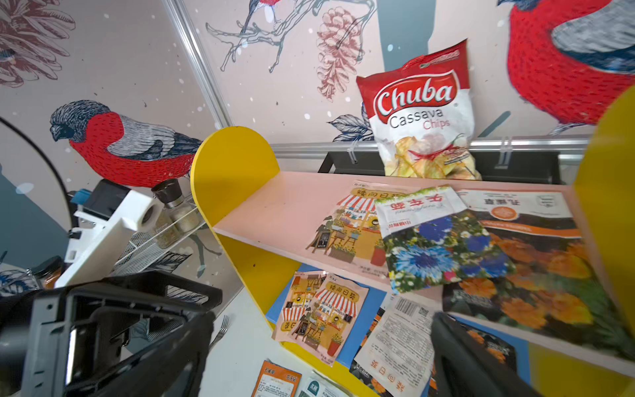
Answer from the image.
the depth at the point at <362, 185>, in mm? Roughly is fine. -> 384 mm
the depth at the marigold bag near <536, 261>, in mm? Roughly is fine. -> 201 mm
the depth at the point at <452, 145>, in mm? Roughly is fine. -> 354 mm
